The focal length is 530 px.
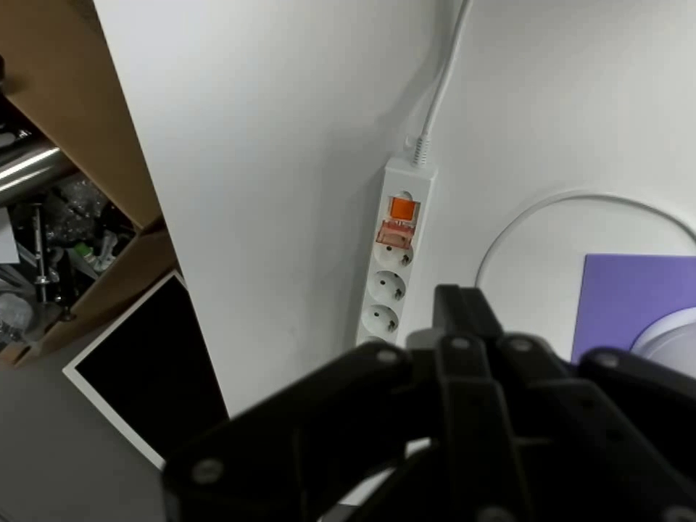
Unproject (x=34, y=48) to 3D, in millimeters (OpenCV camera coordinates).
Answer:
(-550, -373, 956)

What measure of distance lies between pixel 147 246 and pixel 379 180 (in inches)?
25.80

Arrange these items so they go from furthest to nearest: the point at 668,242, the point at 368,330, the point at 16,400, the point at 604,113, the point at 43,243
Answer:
the point at 16,400 > the point at 43,243 > the point at 368,330 > the point at 668,242 > the point at 604,113

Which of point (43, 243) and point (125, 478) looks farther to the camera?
point (125, 478)

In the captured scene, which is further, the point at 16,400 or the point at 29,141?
the point at 16,400

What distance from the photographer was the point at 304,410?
0.329ft

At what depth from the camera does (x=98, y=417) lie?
1282 mm

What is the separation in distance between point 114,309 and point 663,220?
1.17 meters

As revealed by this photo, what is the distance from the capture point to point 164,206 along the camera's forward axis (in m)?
0.62

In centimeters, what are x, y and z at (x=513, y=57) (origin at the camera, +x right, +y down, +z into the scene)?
(14.3, -17.5, 45.5)

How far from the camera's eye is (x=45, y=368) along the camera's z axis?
4.123ft

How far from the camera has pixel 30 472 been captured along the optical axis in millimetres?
1143

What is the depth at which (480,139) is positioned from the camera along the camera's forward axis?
493mm

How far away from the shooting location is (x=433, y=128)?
0.50m

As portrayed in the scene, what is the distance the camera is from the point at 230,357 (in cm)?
70.8

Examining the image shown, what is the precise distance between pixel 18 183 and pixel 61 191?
0.372ft

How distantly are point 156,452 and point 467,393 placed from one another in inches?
47.05
